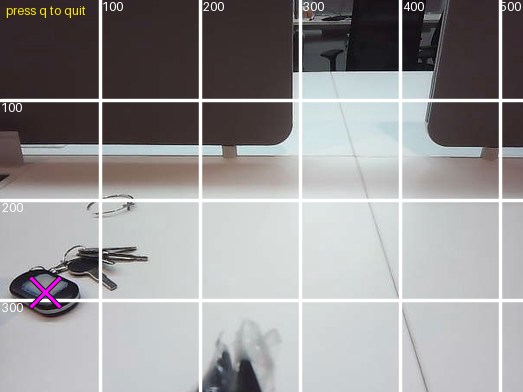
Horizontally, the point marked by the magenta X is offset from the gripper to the left.
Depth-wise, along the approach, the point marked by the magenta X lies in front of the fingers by twenty centimetres.
